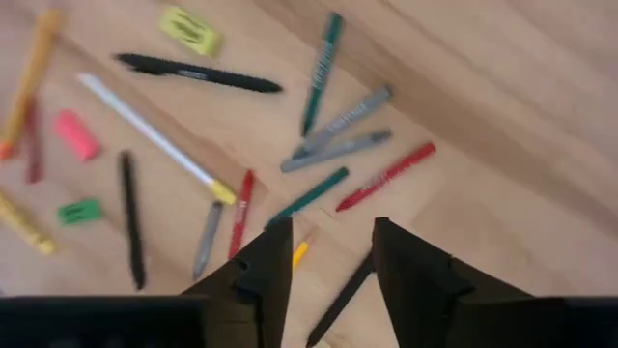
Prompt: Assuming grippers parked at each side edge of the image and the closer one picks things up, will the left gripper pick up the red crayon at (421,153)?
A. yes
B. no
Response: B

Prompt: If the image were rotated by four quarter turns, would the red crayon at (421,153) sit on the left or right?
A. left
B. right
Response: B

